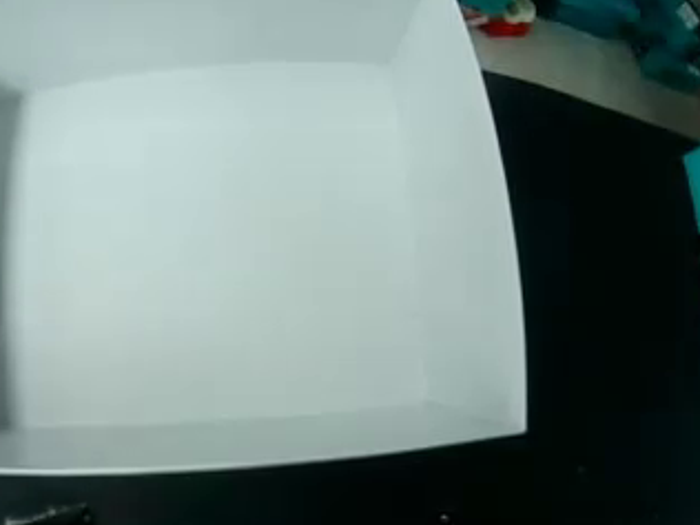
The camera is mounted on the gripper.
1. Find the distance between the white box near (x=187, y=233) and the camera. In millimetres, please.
It's roughly 334 millimeters from the lens.
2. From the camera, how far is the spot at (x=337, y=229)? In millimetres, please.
359 millimeters or so.
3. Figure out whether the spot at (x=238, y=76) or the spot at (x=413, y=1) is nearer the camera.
It's the spot at (x=413, y=1).
